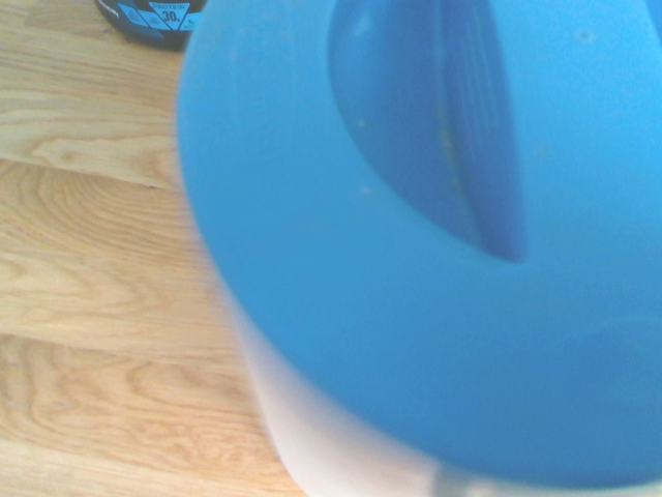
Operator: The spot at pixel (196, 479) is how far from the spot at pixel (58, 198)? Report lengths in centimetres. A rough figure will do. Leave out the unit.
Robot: 15
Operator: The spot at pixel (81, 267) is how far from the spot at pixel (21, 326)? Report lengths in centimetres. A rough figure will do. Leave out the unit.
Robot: 4
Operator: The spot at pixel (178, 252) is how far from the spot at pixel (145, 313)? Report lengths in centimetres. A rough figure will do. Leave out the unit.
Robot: 3
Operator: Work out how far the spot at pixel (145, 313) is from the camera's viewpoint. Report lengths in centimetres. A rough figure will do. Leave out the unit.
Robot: 29
